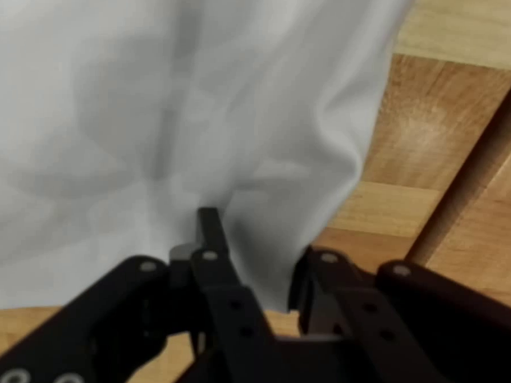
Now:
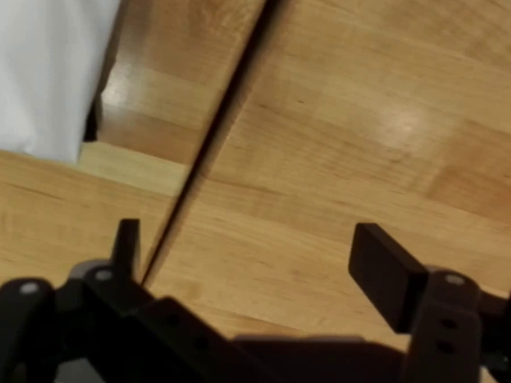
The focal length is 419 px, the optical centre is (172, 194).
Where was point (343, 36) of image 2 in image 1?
out of view
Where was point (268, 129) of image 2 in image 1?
[501, 225]
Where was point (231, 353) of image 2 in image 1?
on the gripper
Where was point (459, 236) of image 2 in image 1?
out of view
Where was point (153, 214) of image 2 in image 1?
hidden
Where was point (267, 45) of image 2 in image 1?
out of view
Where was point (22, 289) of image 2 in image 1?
on the gripper
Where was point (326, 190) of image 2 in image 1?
out of view
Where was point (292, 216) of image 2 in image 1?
out of view
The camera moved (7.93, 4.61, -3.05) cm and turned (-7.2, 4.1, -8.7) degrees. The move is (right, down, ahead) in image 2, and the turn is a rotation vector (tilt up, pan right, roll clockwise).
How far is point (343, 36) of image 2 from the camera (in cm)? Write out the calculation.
Same point in image 1: out of view, so can't triangulate
Depth ≈ 19.5 cm
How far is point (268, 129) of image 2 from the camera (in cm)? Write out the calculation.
Same point in image 1: (501, 225)
Lens distortion: small
Corrected for the turn = (501, 225) rotated by (7.2, -4.1, 8.7) degrees = (449, 217)
Shift in x = 449 - 268 = 181 px
Pixels from centre = 449 - 172 = 277 px
Depth = (focal length * move right - pixels from centre * move ahead) / shift = (419 * 7.93 - 277 * (-3.05)) / 181 = (3322.67 - (-844.85)) / 181 = 4167.52 / 181 = 23.0 cm
